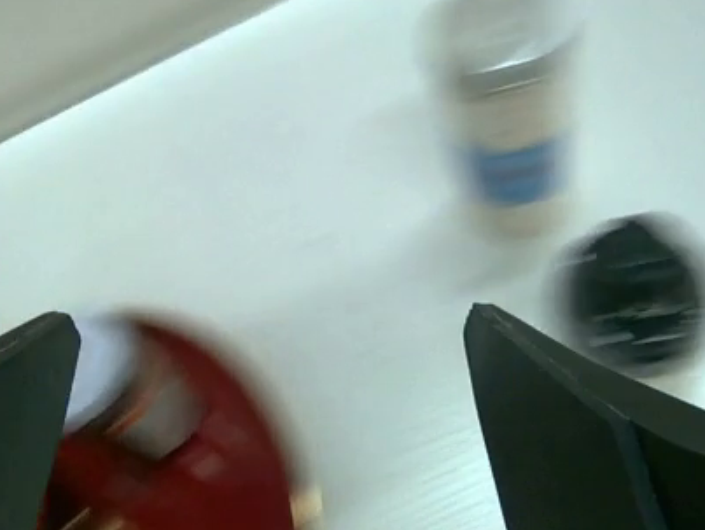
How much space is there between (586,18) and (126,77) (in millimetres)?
371

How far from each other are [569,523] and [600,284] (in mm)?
185

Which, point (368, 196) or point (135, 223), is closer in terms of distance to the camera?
point (368, 196)

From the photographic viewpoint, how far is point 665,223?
0.400 m

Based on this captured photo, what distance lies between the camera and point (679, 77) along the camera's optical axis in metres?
0.442

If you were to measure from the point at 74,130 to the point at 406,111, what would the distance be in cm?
28.6

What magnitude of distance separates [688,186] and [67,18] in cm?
47.4

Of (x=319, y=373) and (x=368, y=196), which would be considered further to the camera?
(x=368, y=196)

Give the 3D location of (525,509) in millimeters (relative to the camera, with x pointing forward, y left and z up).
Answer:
(117, -28, -40)

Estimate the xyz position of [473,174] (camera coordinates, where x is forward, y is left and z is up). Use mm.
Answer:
(384, -66, 50)

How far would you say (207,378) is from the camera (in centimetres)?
42.1

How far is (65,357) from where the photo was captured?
138mm

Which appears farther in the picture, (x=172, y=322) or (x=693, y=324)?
(x=172, y=322)

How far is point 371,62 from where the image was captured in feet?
1.685

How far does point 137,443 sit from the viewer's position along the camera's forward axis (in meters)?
0.374

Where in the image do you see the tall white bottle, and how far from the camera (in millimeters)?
[508,98], 312 millimeters

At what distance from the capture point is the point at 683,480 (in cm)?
7.0

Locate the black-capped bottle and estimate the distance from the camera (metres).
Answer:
[630, 287], 0.262 metres

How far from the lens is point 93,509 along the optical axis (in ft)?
1.310
